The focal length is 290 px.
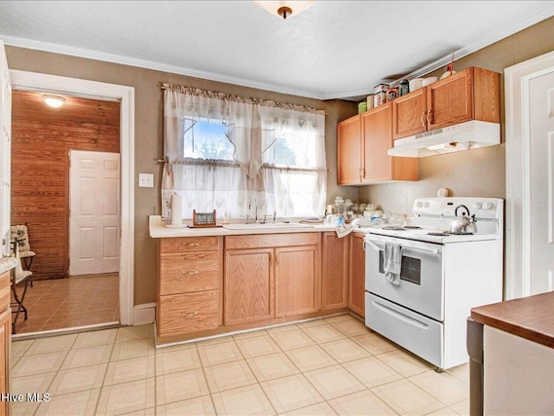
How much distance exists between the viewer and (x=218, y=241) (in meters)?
2.40

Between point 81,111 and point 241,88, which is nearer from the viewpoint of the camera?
point 241,88

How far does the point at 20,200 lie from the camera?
161 inches

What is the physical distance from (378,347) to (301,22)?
249 cm

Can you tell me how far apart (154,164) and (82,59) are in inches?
41.3

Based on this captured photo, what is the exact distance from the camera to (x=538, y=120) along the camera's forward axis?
205 cm

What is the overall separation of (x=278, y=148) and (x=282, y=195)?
0.52 meters

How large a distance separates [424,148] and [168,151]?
2276mm

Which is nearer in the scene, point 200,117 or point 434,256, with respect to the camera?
point 434,256

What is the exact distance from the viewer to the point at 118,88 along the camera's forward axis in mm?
2619

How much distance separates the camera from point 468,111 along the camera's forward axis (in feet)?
7.10

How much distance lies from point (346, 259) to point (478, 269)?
113cm

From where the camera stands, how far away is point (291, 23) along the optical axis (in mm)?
2106

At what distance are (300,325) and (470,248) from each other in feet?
5.02

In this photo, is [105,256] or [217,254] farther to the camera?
[105,256]

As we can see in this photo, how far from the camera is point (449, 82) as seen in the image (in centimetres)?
230

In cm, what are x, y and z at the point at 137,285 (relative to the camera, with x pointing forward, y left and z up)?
(270, 129, -72)

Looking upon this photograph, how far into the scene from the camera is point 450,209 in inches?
98.6

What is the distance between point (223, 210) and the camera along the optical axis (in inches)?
117

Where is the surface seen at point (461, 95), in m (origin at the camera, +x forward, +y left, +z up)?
(2.20, -1.37, 0.83)

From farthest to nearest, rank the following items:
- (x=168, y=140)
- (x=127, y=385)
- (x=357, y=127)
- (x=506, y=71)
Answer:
(x=357, y=127)
(x=168, y=140)
(x=506, y=71)
(x=127, y=385)

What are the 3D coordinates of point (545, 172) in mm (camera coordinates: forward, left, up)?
(2006, -1808, 236)

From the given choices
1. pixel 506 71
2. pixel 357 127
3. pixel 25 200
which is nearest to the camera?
pixel 506 71
